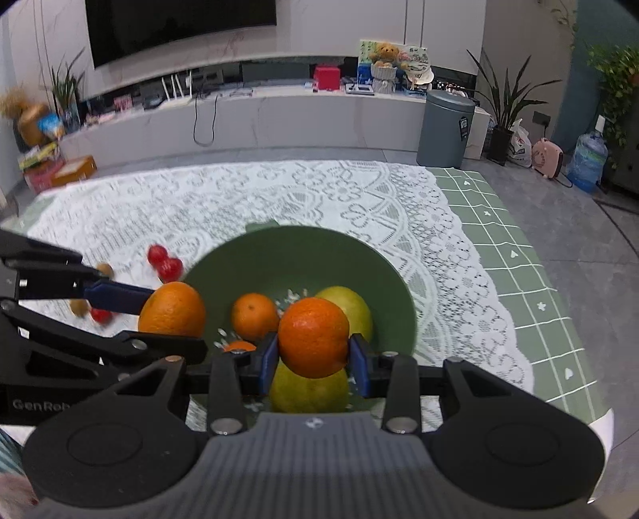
Width of the orange near (314, 327) please.
(A) 3.2 centimeters (B) 1.7 centimeters (C) 0.9 centimeters
Answer:
A
Depth to the yellow-green fruit near (351, 303), please.
(A) 47.8 centimeters (B) 91.9 centimeters (C) 13.0 centimeters (D) 24.9 centimeters
Answer:
D
Which one is deeper in the image, the orange near (314, 327) or the red tomato near (169, 271)?
(A) the orange (B) the red tomato
Answer:
B
